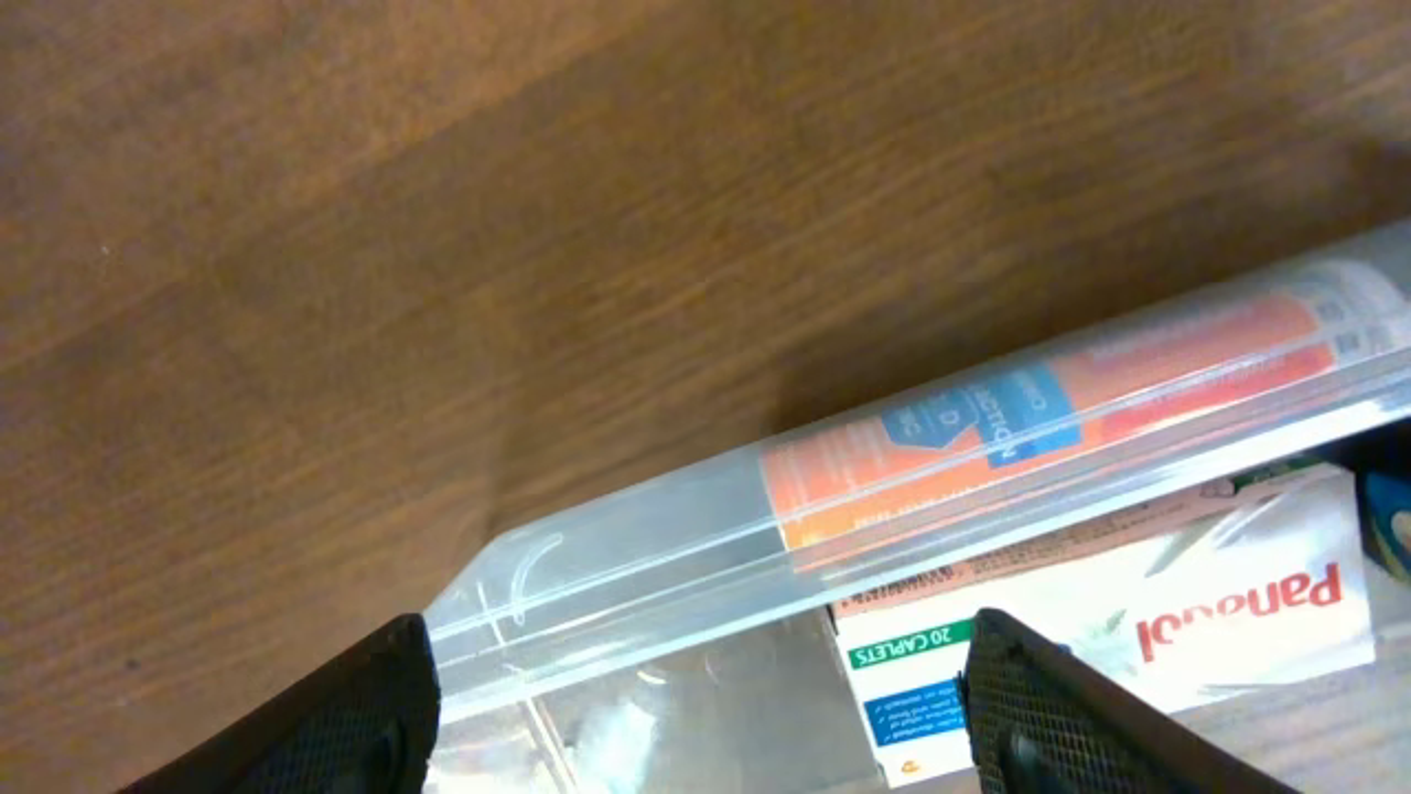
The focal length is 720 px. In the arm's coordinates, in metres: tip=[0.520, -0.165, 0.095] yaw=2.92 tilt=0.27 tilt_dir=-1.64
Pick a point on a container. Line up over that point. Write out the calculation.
Container: at (640, 671)
Going straight down, the gripper lands at: (720, 454)
Error right in the image: about -0.022 m
Error up in the image: about -0.066 m
Image right, in the arm's axes = (cos(yaw), sin(yaw)) = (cos(2.92), sin(2.92)) = (-0.976, 0.220)
Image up, in the arm's axes = (-sin(yaw), cos(yaw)) = (-0.220, -0.976)
Move = error right * image right + error up * image up = -0.022 * (-0.976, 0.220) + (-0.066) * (-0.220, -0.976) = (0.036, 0.060) m
Goal = tip + move = (0.520, -0.165) + (0.036, 0.060) = (0.556, -0.105) m
Distance to move = sqrt(0.036^2 + 0.060^2) = 0.070 m
Lined up to begin with (within 0.02 m)? 0.070 >= 0.02, so no
